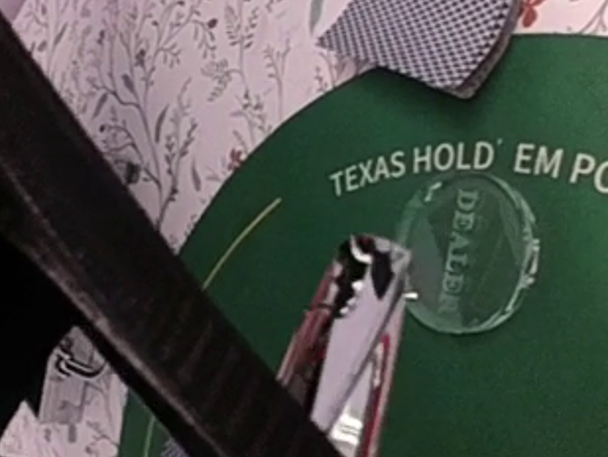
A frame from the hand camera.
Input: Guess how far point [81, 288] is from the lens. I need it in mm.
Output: 67 mm.
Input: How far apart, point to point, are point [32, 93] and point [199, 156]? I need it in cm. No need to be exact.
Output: 33 cm.
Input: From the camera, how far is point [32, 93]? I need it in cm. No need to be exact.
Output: 7 cm.
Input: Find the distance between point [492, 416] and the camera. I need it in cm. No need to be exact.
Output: 23 cm.
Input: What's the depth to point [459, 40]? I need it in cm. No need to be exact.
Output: 24 cm.
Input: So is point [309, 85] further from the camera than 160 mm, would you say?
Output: Yes.
